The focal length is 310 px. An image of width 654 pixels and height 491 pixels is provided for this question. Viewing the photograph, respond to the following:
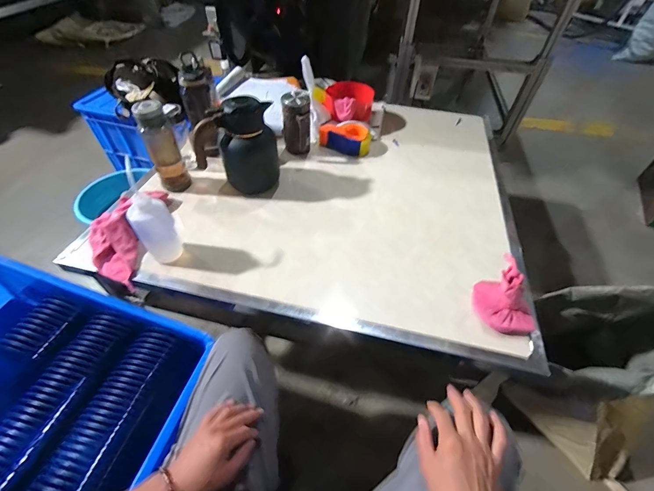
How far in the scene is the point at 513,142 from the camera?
2.065 m

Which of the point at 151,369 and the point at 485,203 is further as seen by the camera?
the point at 485,203

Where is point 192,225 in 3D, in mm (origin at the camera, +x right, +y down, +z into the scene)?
(-337, -51, 777)

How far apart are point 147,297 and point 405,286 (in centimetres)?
68.0

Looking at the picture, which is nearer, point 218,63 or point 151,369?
point 151,369

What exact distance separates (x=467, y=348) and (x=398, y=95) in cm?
147.4

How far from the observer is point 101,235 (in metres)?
0.715

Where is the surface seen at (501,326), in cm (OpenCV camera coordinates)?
(34.2, 16.0, 60.9)

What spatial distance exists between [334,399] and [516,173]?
1714 millimetres

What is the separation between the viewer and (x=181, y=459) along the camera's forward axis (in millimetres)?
468

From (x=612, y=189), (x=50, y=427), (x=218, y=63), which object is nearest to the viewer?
(x=50, y=427)

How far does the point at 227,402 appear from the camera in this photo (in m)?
0.554

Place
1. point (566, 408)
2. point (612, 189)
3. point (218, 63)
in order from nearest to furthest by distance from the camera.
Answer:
point (566, 408) → point (612, 189) → point (218, 63)

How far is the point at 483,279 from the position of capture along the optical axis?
0.687 meters

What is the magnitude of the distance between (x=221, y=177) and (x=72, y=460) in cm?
71.9

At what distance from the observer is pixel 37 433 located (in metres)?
0.573

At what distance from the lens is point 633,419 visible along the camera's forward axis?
761 millimetres

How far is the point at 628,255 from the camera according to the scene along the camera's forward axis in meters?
1.509

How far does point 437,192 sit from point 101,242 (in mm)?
889

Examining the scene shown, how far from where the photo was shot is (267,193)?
0.885m

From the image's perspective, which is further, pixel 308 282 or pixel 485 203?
pixel 485 203

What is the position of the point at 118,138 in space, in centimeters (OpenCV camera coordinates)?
(-101.4, -51.8, 151.0)

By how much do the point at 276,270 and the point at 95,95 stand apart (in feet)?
4.732
